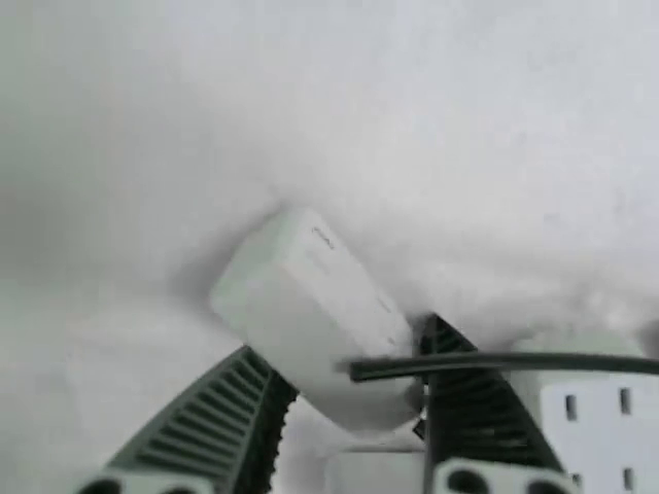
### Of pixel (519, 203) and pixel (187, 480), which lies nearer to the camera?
pixel (187, 480)

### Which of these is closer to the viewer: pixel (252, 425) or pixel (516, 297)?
pixel (252, 425)

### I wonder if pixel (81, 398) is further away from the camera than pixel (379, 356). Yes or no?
yes

